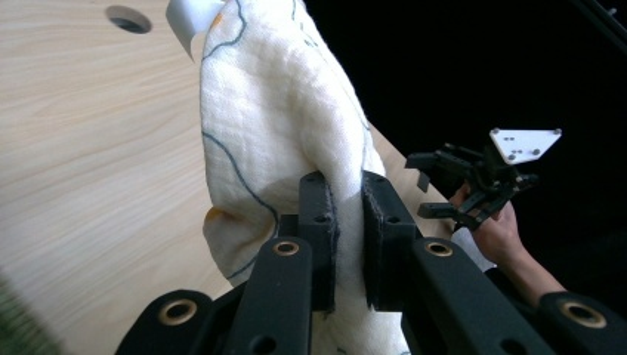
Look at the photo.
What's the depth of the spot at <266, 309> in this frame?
around 5.5 cm
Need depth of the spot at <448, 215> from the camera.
around 39.3 cm
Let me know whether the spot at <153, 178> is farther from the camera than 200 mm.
yes
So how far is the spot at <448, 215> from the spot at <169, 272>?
around 31.5 cm
